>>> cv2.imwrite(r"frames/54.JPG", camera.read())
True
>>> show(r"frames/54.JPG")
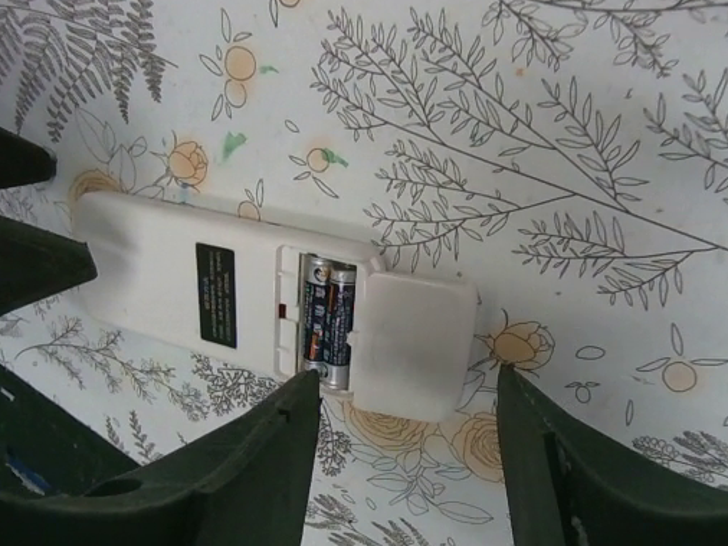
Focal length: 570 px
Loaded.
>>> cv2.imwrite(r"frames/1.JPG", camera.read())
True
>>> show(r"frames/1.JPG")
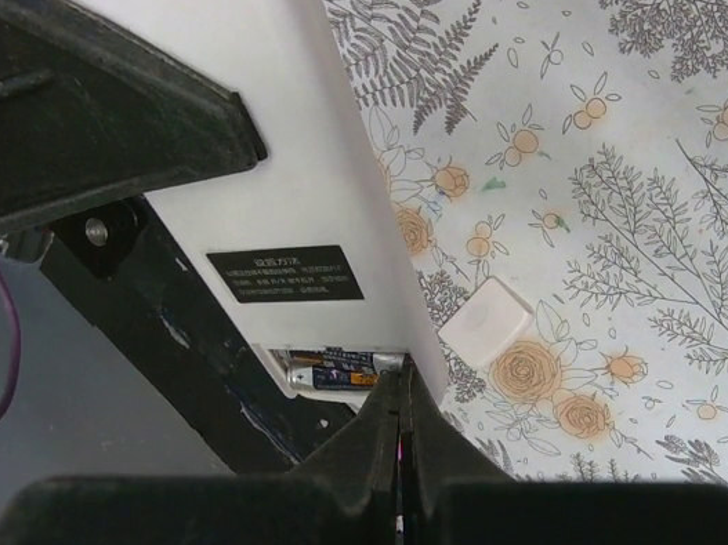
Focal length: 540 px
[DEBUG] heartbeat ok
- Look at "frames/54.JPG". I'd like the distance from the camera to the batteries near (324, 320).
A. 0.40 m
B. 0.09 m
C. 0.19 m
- C
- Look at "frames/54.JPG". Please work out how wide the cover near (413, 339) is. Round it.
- 0.04 m
